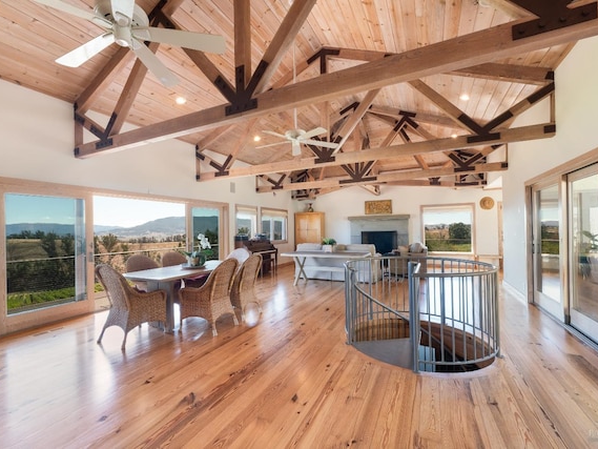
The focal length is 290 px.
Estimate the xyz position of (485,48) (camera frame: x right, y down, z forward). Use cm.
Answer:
(128, -121, 204)

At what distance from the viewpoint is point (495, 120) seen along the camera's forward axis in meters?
4.18

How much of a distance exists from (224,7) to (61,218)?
3.72 meters

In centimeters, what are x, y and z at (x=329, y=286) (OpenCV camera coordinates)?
(64, 133, 623)

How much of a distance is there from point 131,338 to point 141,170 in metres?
3.19

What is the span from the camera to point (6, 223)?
3.61 m

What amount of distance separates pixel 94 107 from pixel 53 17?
1.62 metres

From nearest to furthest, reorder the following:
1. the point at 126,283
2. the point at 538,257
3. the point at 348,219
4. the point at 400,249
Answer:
the point at 126,283 → the point at 538,257 → the point at 400,249 → the point at 348,219

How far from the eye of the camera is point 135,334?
11.5 feet

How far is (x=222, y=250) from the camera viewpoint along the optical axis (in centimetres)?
744

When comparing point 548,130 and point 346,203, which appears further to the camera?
point 346,203

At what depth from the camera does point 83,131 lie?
437cm

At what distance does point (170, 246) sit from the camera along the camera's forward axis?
6096 mm

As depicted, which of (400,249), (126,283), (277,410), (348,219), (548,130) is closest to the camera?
(277,410)

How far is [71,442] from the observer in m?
1.74

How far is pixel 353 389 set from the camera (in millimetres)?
2331

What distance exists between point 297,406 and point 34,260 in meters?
4.20

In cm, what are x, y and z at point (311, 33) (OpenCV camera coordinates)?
(17, -269, 408)

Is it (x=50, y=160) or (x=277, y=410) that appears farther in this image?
(x=50, y=160)

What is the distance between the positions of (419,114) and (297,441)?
6.07 meters

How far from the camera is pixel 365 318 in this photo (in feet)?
13.8

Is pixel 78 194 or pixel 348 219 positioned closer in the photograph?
pixel 78 194

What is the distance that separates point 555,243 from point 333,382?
3.76 metres
